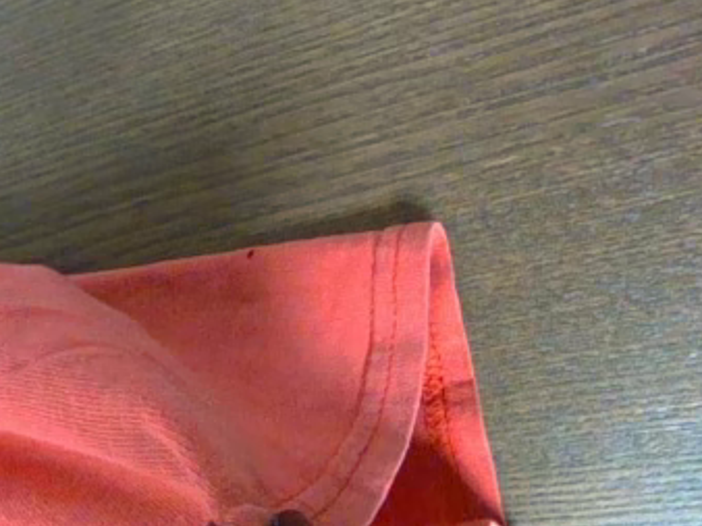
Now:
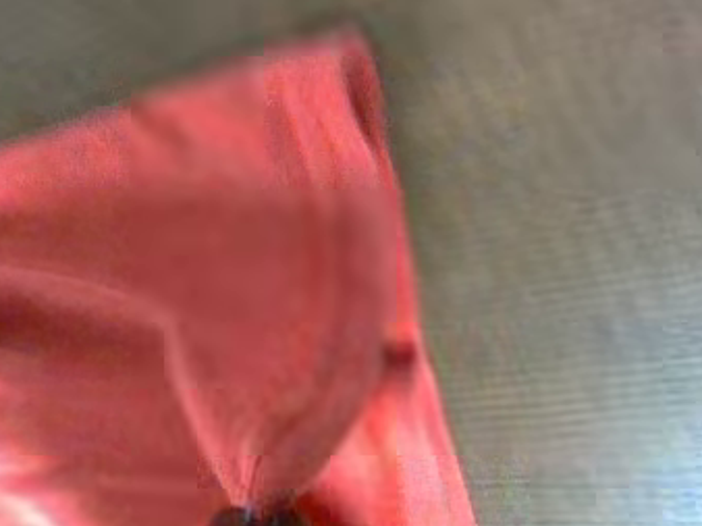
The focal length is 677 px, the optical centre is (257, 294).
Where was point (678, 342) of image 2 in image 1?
[691, 449]
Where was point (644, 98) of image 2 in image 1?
[656, 270]
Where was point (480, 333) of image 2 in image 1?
[539, 442]
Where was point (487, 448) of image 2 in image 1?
out of view
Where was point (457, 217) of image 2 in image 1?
[519, 351]
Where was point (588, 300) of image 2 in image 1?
[622, 417]
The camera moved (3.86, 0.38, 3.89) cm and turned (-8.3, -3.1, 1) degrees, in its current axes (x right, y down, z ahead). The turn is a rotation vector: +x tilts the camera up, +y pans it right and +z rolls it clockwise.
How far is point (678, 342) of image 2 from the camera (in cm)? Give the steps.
Match in image 1: (691, 449)
Lens distortion: small
Corrected for the turn = (691, 449) rotated by (8.3, 3.1, -1) degrees = (736, 344)
Shift in x = 736 - 678 = 58 px
Pixels from centre = 736 - 257 = 479 px
Depth = (focal length * move right - pixels from centre * move ahead) / shift = (677 * 3.86 - 479 * 3.89) / 58 = (2613.22 - 1863.31) / 58 = 749.91 / 58 = 12.9 cm
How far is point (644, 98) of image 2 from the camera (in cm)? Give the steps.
Match in image 1: (656, 270)
Lens distortion: small
Corrected for the turn = (656, 270) rotated by (8.3, 3.1, -1) degrees = (713, 160)
Shift in x = 713 - 644 = 69 px
Pixels from centre = 713 - 257 = 456 px
Depth = (focal length * move right - pixels from centre * move ahead) / shift = (677 * 3.86 - 456 * 3.89) / 69 = (2613.22 - 1773.84) / 69 = 839.38 / 69 = 12.2 cm
